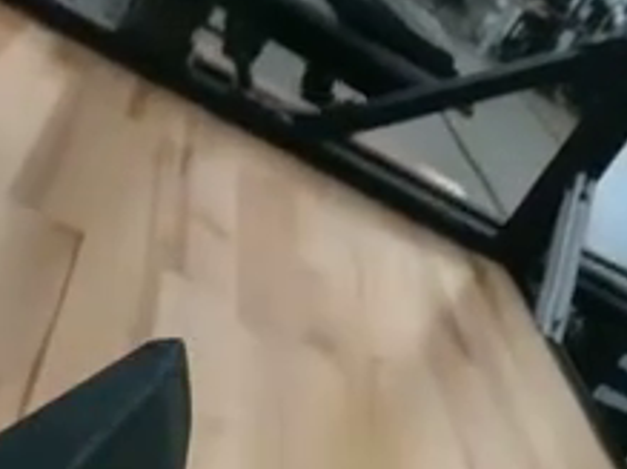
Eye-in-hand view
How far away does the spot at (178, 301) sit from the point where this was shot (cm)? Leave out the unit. 42.0
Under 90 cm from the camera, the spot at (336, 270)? Yes.
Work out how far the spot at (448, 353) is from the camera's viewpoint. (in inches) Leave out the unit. 20.8
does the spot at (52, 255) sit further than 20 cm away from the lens Yes.
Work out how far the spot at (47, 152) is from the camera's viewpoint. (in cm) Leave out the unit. 45.5
